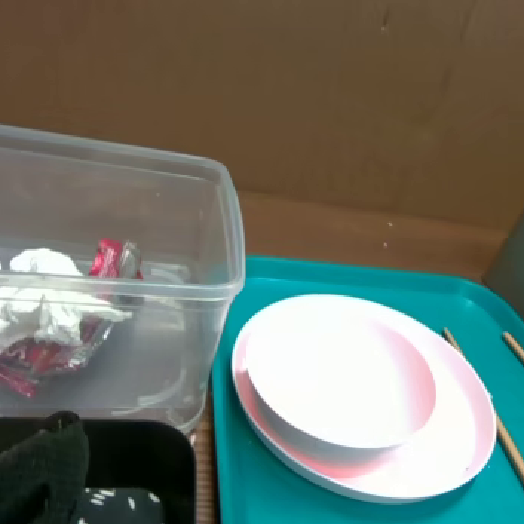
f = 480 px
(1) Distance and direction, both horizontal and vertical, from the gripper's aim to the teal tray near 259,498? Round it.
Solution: 1 in to the left / 6 in down
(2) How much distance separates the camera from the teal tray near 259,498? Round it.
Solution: 10 in
